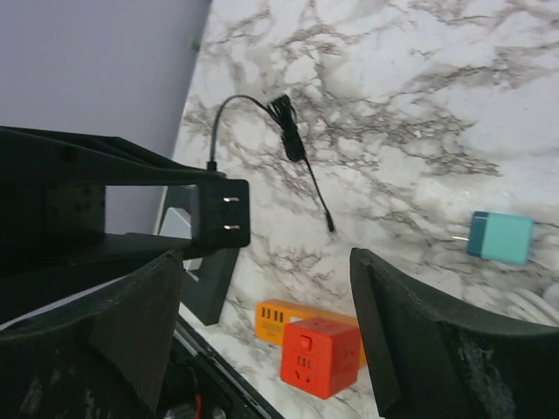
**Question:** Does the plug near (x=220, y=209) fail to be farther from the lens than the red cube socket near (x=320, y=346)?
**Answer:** Yes

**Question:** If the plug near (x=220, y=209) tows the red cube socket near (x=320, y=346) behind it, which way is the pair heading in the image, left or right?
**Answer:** Left

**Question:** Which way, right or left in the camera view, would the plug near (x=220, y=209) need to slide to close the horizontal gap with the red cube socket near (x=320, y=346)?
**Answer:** Right

